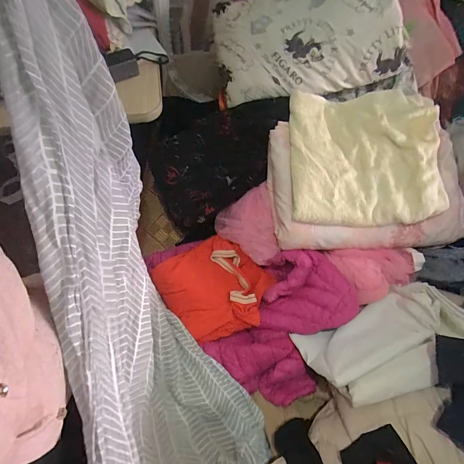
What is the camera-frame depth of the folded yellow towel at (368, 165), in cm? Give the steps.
Edge pixels: (289, 157), (437, 157)
True span across the view: about 34.6 cm
Span in the image = 437 - 289 = 148 px
Focal length: about 310 px
Distance = focal length * true span / span in the image = 310 * 34.6 / 148 = 72.5 cm
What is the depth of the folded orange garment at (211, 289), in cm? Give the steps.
Edge pixels: (172, 313), (263, 268)
True span across the view: about 25.4 cm
Span in the image = sqrt((263 - 172)^2 + (313 - 268)^2) = 102 px
Distance = focal length * true span / span in the image = 310 * 25.4 / 102 = 77.2 cm
